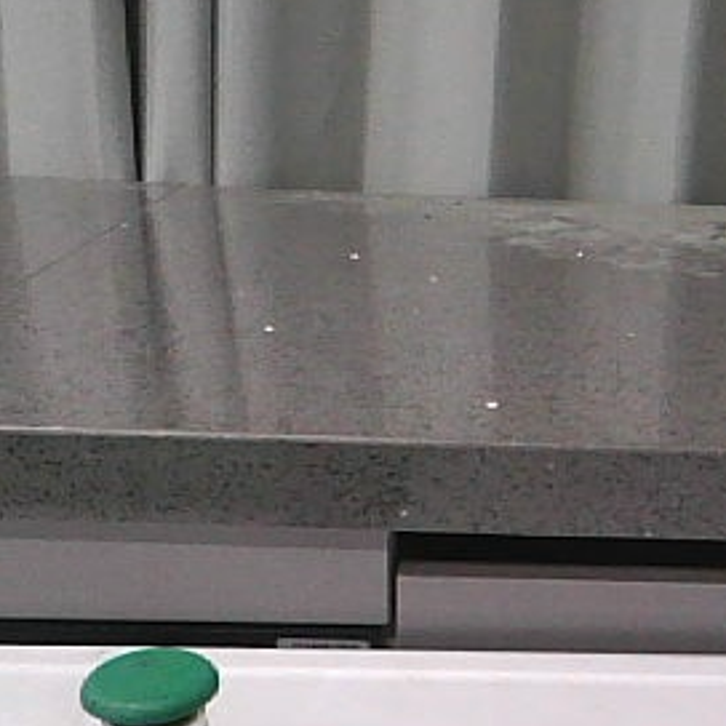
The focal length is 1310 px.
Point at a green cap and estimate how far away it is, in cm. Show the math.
Location: (145, 687)
Opposite edges: (84, 688), (217, 688)
Size in pixels = 217 - 84 = 133 px
Physical size ≈ 3.8 cm
Distance = focal length * physical size / size in pixels = 1310 * 3.8 / 133 = 37.4 cm
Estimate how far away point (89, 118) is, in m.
1.058
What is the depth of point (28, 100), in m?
1.064
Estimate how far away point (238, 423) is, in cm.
53.5
